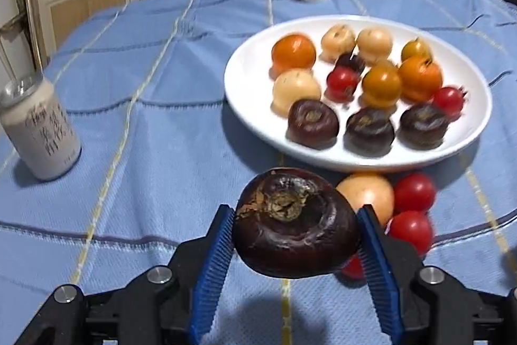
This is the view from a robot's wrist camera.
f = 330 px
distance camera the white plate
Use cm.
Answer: 31.2
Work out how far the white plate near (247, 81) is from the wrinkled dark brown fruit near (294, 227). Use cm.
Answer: 23.0
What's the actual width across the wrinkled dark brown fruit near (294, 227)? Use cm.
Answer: 4.2
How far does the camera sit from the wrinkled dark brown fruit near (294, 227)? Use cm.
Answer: 10.2
